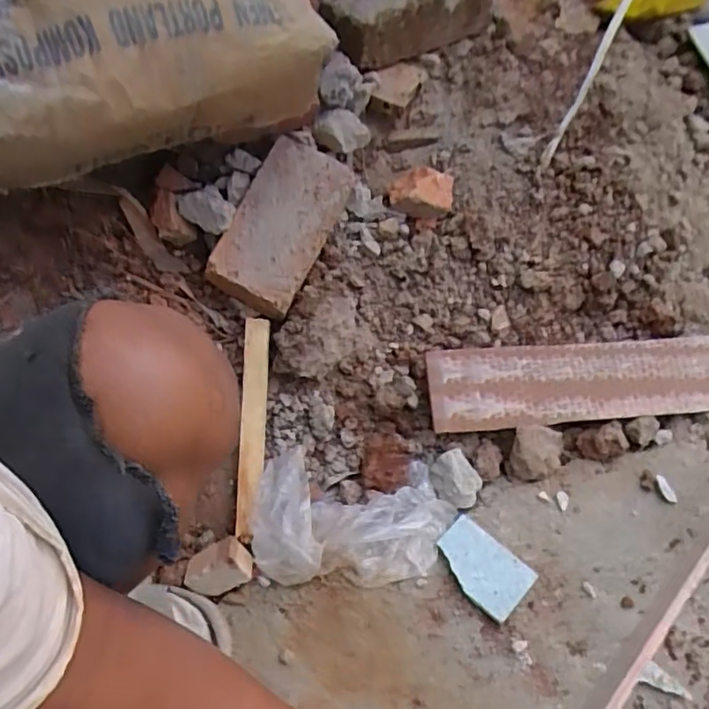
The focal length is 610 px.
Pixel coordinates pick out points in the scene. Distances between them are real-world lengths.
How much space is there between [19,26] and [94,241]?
208 mm

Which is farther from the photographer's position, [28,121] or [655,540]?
[655,540]

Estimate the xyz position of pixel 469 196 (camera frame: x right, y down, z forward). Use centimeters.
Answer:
(15.0, -20.6, 81.1)

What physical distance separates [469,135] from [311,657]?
26.28 inches

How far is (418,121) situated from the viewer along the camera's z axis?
0.811 meters

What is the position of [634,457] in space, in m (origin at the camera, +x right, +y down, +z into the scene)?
(0.342, 0.126, 0.753)

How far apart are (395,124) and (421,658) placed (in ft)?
2.065

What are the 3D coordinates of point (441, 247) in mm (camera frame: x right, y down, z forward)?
(111, -137, 791)

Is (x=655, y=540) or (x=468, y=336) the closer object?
(x=655, y=540)

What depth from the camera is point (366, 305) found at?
2.462ft

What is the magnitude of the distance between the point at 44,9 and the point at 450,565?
2.077 feet

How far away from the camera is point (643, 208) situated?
2.781 feet

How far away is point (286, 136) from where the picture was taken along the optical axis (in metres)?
0.733

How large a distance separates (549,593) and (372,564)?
0.626 feet

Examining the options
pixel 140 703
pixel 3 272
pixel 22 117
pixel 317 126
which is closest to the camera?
pixel 140 703

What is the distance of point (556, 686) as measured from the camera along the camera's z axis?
589mm

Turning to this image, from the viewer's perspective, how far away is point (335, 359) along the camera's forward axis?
727 millimetres

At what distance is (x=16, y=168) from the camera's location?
502 millimetres

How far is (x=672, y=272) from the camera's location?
0.831 m

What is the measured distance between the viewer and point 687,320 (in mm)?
820

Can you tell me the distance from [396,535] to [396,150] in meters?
0.494

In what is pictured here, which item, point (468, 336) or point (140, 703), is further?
point (468, 336)

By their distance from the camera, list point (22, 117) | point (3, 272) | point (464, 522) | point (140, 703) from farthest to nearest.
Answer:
point (464, 522) > point (3, 272) > point (22, 117) > point (140, 703)
